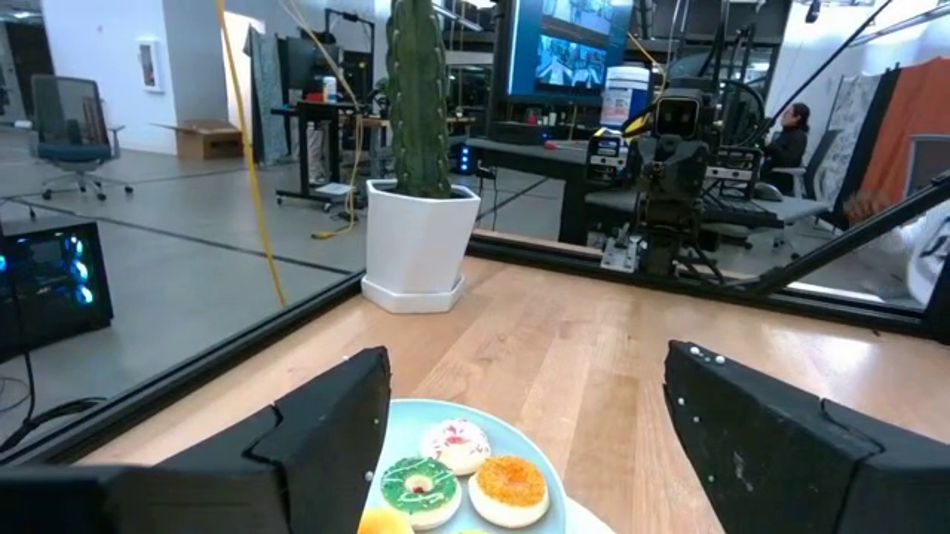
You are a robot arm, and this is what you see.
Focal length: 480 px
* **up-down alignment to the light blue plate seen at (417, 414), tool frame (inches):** down 7
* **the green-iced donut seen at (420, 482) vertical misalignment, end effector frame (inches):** down 7
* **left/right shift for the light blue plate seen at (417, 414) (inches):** left 2
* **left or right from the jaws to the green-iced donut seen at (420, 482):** left
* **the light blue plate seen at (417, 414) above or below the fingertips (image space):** below
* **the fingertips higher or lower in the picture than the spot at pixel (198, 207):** lower
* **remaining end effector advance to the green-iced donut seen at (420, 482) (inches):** 5
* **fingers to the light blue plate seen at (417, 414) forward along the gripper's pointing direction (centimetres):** 21
